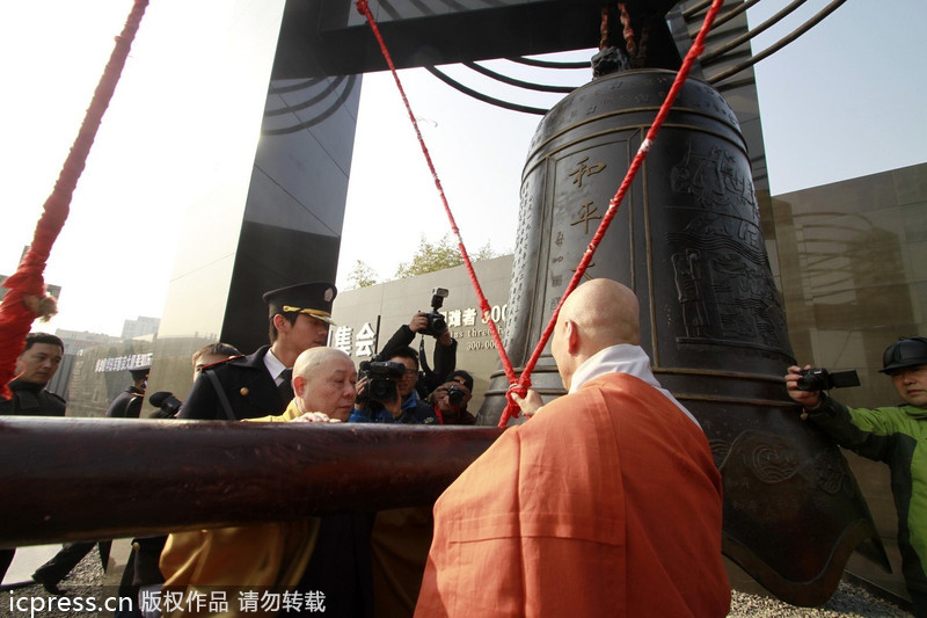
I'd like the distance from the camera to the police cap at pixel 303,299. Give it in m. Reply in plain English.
Estimated at 2.36m.
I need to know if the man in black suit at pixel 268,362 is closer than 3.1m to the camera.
Yes
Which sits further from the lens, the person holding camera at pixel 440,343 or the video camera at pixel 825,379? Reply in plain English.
The person holding camera is deeper.
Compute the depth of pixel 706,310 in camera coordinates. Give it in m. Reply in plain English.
Around 1.74m.
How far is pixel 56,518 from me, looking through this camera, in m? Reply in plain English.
Around 0.76m.
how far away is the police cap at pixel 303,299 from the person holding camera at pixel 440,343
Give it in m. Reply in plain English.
They're about 1.17m apart.
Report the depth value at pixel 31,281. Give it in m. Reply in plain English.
Roughly 0.88m from the viewpoint.
